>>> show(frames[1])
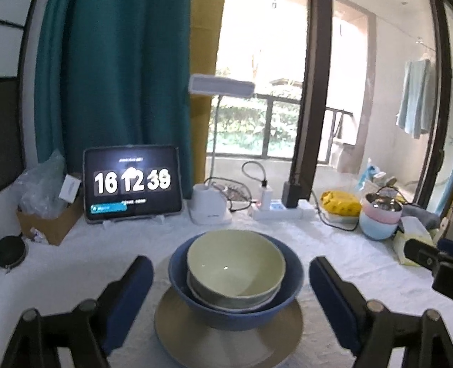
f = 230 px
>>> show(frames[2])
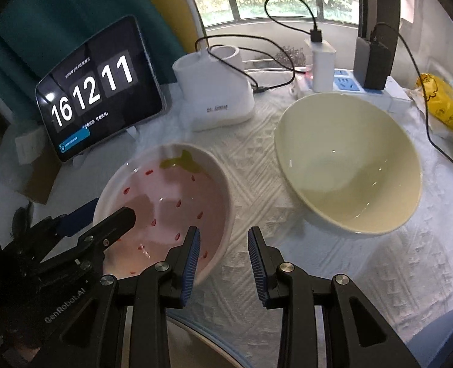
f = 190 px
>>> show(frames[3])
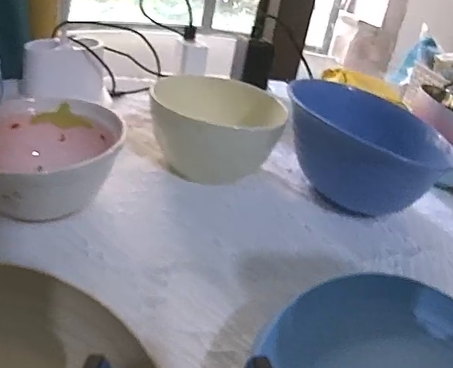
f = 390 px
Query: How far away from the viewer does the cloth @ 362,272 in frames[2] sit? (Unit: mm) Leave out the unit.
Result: 114
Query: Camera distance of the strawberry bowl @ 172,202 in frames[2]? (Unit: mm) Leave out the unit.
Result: 175
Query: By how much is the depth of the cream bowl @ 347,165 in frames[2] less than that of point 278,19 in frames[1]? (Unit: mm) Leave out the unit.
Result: 991
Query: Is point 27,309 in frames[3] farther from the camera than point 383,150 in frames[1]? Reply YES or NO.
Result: NO
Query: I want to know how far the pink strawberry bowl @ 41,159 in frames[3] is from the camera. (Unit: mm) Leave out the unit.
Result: 294
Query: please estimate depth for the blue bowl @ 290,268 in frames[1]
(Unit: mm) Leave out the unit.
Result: 270
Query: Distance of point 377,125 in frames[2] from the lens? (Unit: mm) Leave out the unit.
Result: 116
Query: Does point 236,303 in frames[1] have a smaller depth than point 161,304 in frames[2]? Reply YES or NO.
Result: NO
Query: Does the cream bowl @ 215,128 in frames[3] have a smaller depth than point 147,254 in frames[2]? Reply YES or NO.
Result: NO
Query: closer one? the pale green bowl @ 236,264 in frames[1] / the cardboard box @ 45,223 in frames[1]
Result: pale green bowl
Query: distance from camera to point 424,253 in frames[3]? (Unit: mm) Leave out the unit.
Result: 322
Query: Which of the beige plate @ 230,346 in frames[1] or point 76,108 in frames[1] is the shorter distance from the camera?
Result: beige plate @ 230,346 in frames[1]
